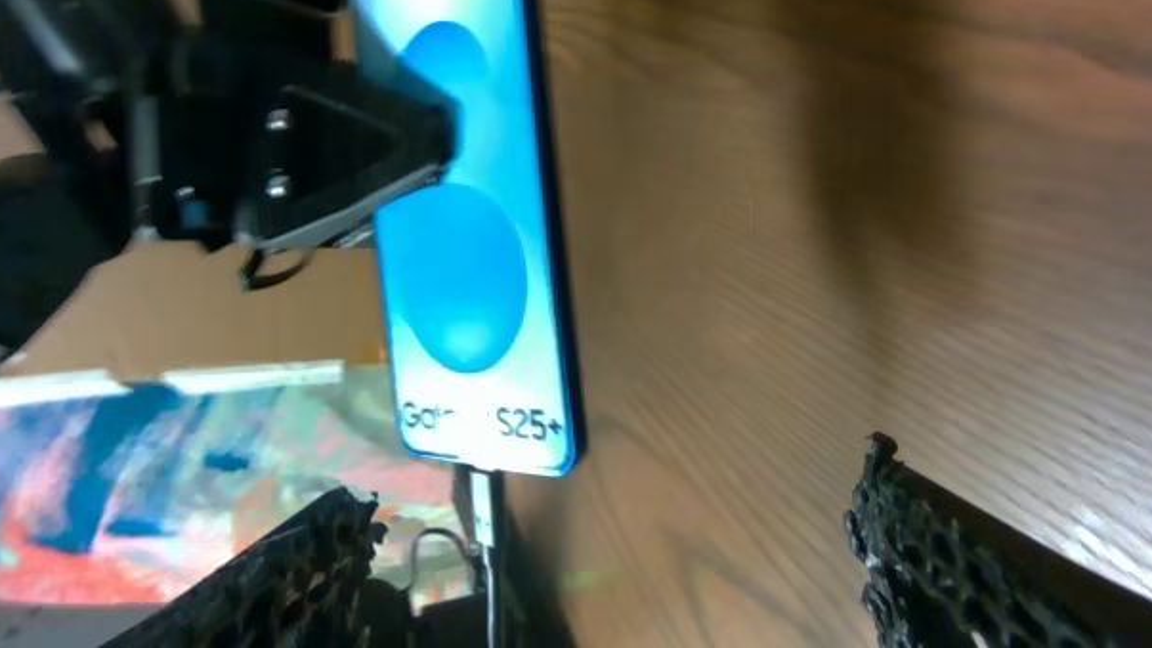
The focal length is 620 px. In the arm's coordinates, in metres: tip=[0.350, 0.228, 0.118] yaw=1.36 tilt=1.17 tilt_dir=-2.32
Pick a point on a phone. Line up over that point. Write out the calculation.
Phone: at (484, 364)
Going straight down, the gripper lands at: (1055, 461)
Error right in the image ≈ -0.086 m
Error up in the image ≈ 0.021 m
Image right, in the arm's axes = (cos(yaw), sin(yaw)) = (cos(1.36), sin(1.36)) = (0.209, 0.978)
Image up, in the arm's axes = (-sin(yaw), cos(yaw)) = (-0.978, 0.209)
Move = error right * image right + error up * image up = -0.086 * (0.209, 0.978) + 0.021 * (-0.978, 0.209) = (-0.039, -0.080) m
New position = tip + move = (0.350, 0.228) + (-0.039, -0.080) = (0.311, 0.148) m
Length of the move = sqrt((-0.039)^2 + (-0.080)^2) = 0.089 m
Lined up before moving (within 0.02 m)? 0.089 >= 0.02, so no
